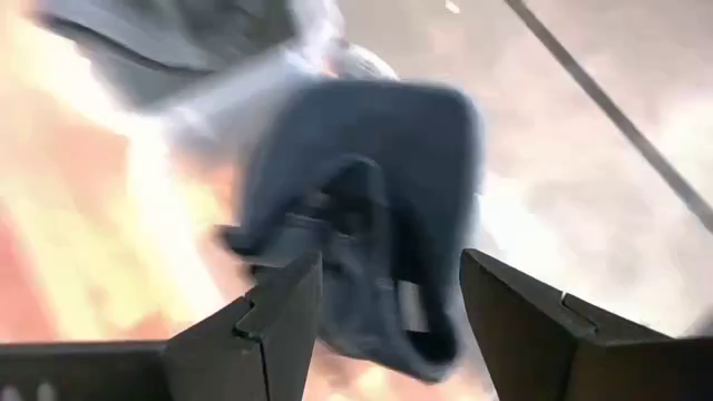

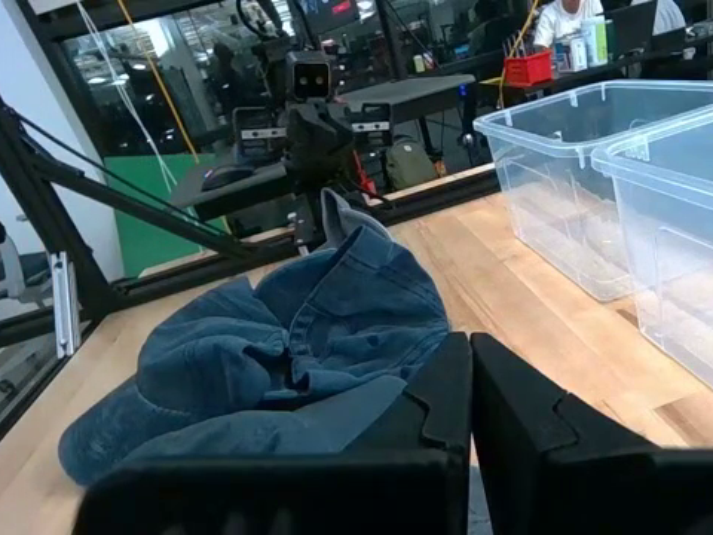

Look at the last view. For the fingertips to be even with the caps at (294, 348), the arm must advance 26.8 cm.
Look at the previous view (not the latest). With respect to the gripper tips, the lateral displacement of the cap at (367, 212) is 0.6 cm left.
